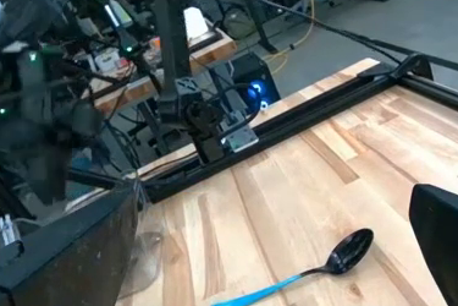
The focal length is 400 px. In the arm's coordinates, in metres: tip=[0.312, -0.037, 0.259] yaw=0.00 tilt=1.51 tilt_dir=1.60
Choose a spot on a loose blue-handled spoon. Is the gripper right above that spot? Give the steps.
Loose blue-handled spoon: at (298, 276)
Going straight down, the gripper lands: below the picture
Offset right in the picture ≈ -0.065 m
Offset up in the picture ≈ 0.258 m
Picture right, in the arm's axes = (cos(yaw), sin(yaw)) = (cos(0.00), sin(0.00)) = (1.000, 0.000)
Picture up, in the arm's axes = (-sin(yaw), cos(yaw)) = (0.000, 1.000)
Move = offset right × picture right + offset up × picture up = -0.065 × (1.000, 0.000) + 0.258 × (0.000, 1.000) = (-0.065, 0.258) m
Goal = tip + move = (0.312, -0.037) + (-0.065, 0.258) = (0.247, 0.221) m
Distance to move = √((-0.065)² + 0.258²) = 0.266 m
Lined up (within 0.02 m)? 0.266 ≥ 0.02, so no
